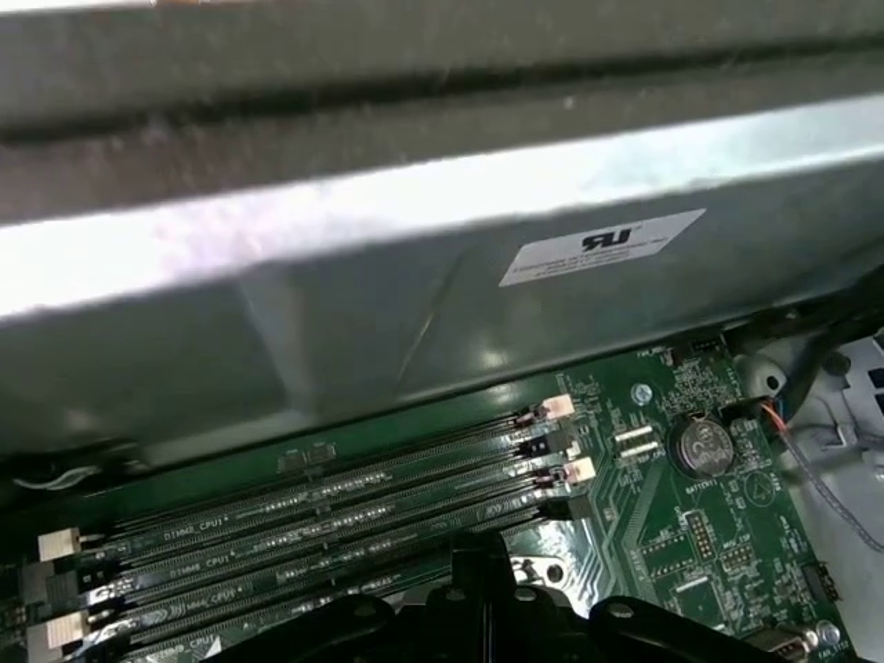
- how wide is the coin battery, more than 10 millimetres?
- Yes.
- How far away from the viewer does the coin battery sit?
- 190 millimetres.
